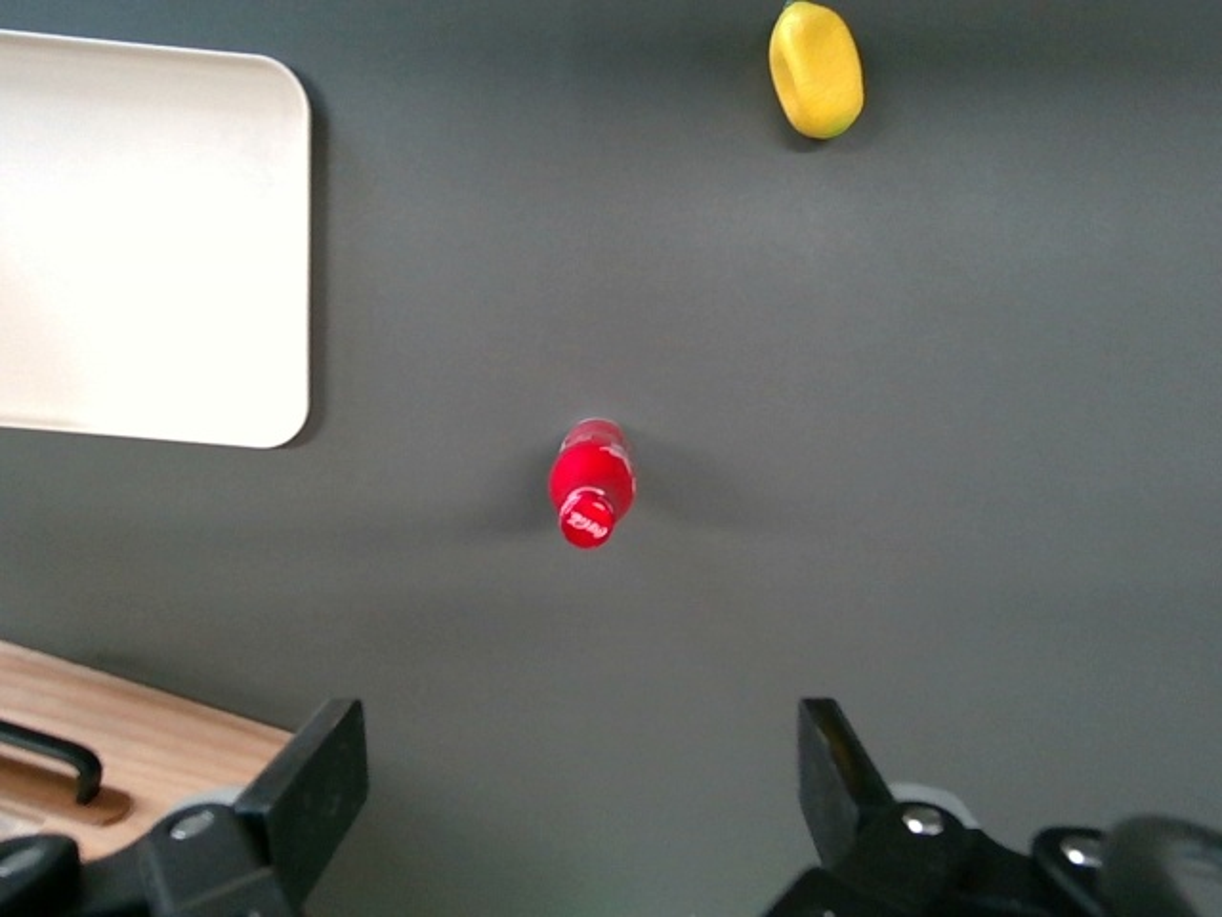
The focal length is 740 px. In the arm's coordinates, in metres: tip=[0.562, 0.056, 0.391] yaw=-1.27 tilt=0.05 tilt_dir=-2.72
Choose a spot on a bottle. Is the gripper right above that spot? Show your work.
Bottle: pixel (592, 486)
Where the gripper would land: (599, 484)
Gap right in the image ≈ -0.003 m
Gap up in the image ≈ -0.001 m
Image right, in the arm's axes = (cos(yaw), sin(yaw)) = (cos(-1.27), sin(-1.27)) = (0.296, -0.955)
Image up, in the arm's axes = (-sin(yaw), cos(yaw)) = (0.955, 0.296)
Move = gap right * image right + gap up * image up = -0.003 * (0.296, -0.955) + (-0.001) * (0.955, 0.296) = (-0.002, 0.003) m
Goal = tip + move = (0.562, 0.056) + (-0.002, 0.003) = (0.560, 0.059) m
Length of the move = sqrt((-0.002)^2 + 0.003^2) = 0.004 m
Lined up (within 0.02 m)? 0.004 < 0.02, so yes
